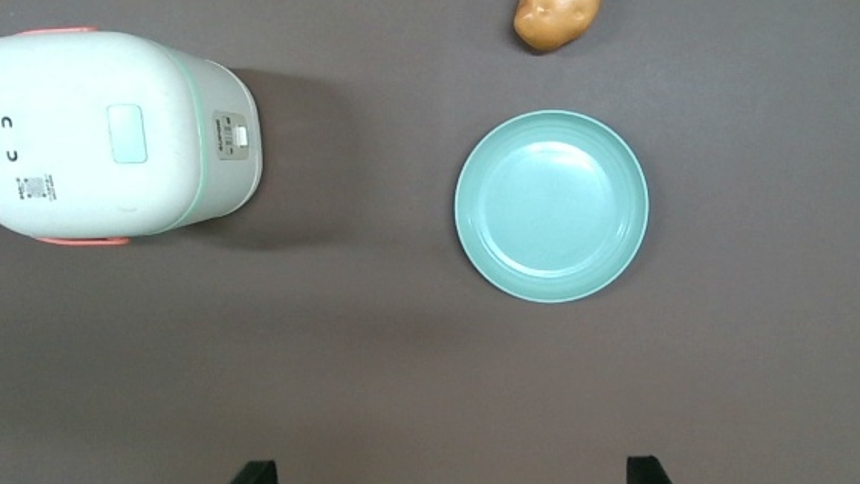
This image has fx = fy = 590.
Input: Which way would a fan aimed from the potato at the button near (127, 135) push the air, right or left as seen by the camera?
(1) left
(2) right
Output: (1) left
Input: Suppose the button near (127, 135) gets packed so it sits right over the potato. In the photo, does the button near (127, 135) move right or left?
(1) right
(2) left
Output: (1) right
